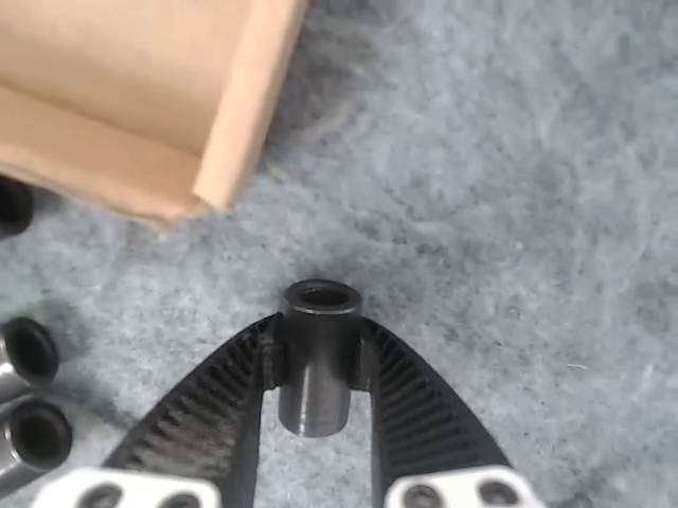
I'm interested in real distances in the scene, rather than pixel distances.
What's the straight distance from pixel (514, 202) over to pixel (618, 19)? A rough figure will do. 5 cm
Is pixel (304, 269) at less than 29 cm from the camera? Yep
Along the viewing direction, how far away is pixel (618, 19)? A rough figure will do. 11 cm
